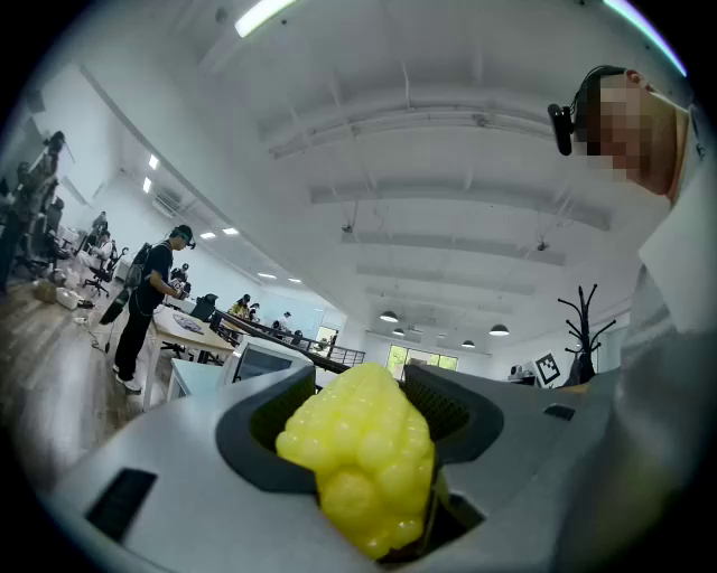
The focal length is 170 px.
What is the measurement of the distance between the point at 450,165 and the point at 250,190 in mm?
2811

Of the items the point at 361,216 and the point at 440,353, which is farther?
the point at 440,353

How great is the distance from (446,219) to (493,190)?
3.435ft

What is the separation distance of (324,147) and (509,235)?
3735mm

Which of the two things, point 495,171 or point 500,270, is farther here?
point 500,270

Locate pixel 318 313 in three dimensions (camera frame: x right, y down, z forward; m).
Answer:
(-1.452, 1.011, 5.823)

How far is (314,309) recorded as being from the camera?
232.07 inches

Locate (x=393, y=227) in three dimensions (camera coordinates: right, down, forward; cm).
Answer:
(74.9, -128.0, 360.0)

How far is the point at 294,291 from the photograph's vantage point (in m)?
6.26

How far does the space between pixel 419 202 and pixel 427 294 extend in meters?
3.52

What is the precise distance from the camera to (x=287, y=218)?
8.850ft

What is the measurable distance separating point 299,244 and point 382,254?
227.1 centimetres

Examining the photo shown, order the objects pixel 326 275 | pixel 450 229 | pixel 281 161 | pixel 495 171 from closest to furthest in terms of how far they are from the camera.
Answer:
pixel 495 171 → pixel 281 161 → pixel 450 229 → pixel 326 275

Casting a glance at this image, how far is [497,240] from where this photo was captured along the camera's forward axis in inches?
114.77

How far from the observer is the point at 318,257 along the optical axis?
149.19 inches

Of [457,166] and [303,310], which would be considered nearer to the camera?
[457,166]

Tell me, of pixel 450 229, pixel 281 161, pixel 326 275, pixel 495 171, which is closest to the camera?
pixel 495 171

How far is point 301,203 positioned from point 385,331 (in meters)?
5.42

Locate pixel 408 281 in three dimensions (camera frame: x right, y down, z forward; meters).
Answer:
(1.520, -0.122, 5.196)

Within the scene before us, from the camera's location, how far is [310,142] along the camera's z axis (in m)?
1.73

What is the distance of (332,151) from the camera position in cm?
211.7

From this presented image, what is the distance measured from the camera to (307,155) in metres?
2.21

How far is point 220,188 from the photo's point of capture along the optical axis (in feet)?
5.11
